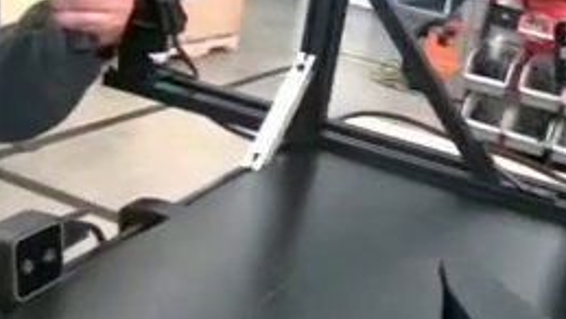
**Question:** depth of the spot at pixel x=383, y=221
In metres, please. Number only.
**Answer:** 0.65

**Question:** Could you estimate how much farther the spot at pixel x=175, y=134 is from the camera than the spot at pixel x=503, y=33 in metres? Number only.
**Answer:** 0.81

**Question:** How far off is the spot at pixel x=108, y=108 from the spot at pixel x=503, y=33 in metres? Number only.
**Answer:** 1.78

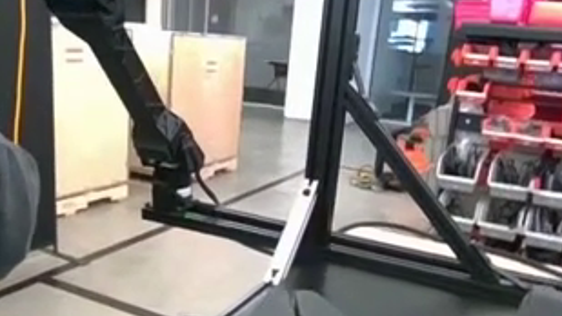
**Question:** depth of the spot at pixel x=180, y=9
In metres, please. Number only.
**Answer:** 5.40

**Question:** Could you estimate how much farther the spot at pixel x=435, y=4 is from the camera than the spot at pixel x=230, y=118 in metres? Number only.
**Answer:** 0.98

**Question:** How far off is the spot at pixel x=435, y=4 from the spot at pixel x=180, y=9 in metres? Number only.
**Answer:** 2.17

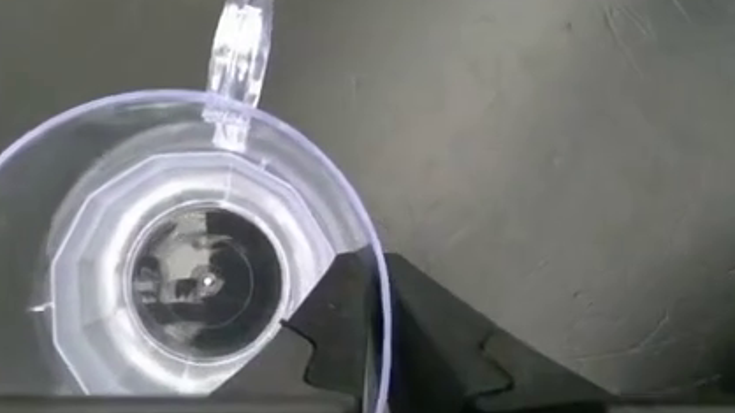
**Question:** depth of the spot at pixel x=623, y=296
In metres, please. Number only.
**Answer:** 0.19

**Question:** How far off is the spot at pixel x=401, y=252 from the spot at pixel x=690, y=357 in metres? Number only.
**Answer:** 0.10

